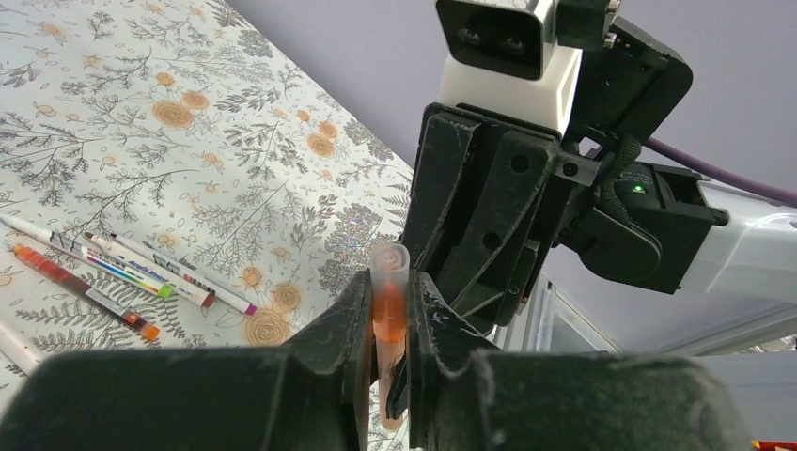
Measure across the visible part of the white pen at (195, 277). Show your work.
Physical span ≈ 12.5 cm
Opposite edges: (122, 237), (254, 310)
Span in pixels = √((254 - 122)² + (310 - 237)²) = 151 px
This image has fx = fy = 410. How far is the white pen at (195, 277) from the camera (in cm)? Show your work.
Distance = focal length × physical span / span in pixels = 410 × 12.5 / 151 = 33.9 cm
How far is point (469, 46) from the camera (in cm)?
16.5
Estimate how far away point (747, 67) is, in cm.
45.9
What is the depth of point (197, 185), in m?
0.410
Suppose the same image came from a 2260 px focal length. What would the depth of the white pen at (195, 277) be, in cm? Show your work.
Distance = focal length × physical span / span in pixels = 2260 × 12.5 / 151 = 187.1 cm
